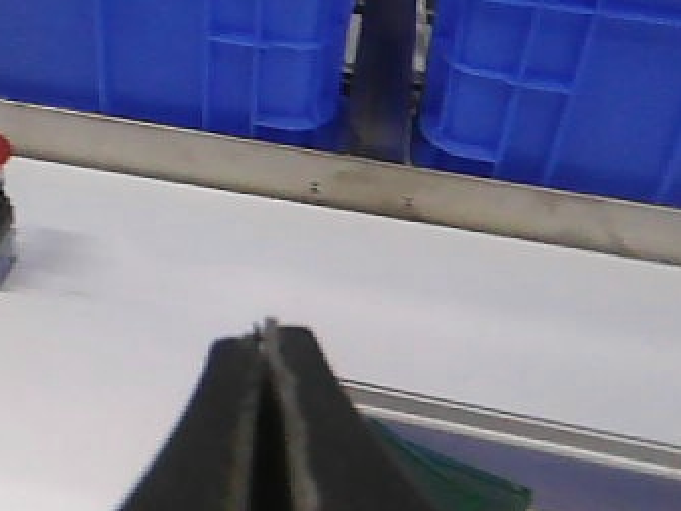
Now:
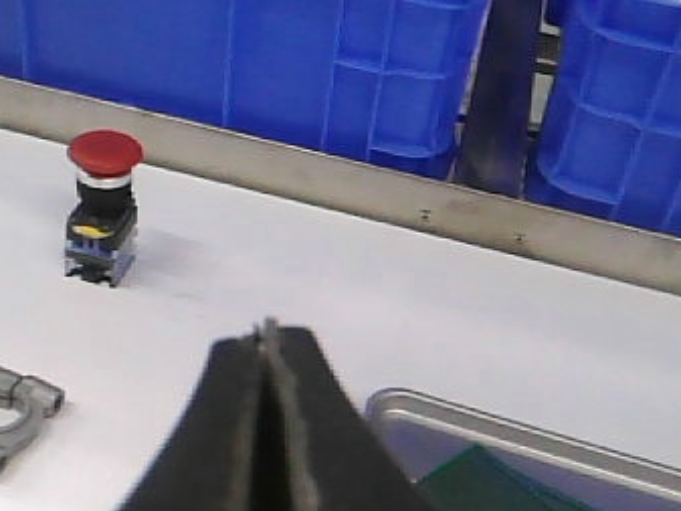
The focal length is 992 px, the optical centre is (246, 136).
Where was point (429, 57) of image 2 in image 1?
[303, 27]
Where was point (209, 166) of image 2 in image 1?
[90, 154]
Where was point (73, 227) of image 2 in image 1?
out of view
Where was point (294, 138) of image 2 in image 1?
[175, 119]
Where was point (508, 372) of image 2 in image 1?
[400, 340]
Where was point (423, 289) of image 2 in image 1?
[314, 263]
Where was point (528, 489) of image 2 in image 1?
[423, 459]
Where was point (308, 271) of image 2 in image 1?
[197, 255]
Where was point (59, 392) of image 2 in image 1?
out of view
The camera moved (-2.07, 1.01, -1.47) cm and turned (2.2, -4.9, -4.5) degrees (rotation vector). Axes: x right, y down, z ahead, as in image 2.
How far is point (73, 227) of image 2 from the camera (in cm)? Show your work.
In image 1: out of view, so can't triangulate
Estimated depth ~ 51.3 cm
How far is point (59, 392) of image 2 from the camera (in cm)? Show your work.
In image 1: out of view, so can't triangulate
Estimated depth ~ 44.4 cm
